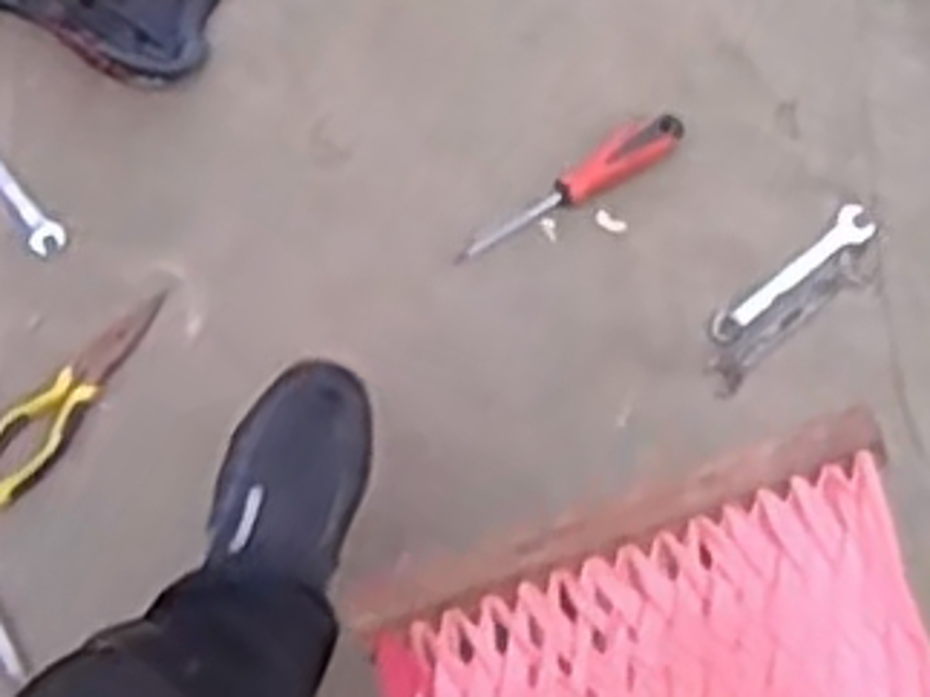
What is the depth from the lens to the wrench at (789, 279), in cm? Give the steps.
Opposite edges: (715, 343), (868, 211)
Physical span across the view ≈ 15.9 cm
Apparent span = √((868 - 715)² + (343 - 211)²) = 202 px
Focal length ≈ 1680 px
Distance = focal length · physical span / apparent span = 1680 · 15.9 / 202 = 132.2 cm
